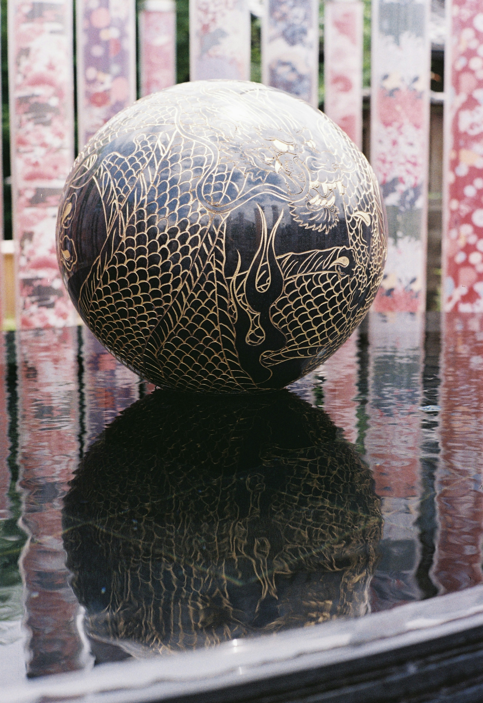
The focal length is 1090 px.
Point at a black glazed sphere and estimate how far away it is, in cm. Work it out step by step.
Pixel: (220, 235)
Edges: (57, 227), (383, 249)
Apparent size = sqrt((383 - 57)^2 + (249 - 227)^2) = 327 px
True size ≈ 45.0 cm
Distance = focal length * true size / apparent size = 1090 * 45.0 / 327 = 150.0 cm
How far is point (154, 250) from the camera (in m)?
1.476
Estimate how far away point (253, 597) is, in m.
1.012
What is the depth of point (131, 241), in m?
1.488
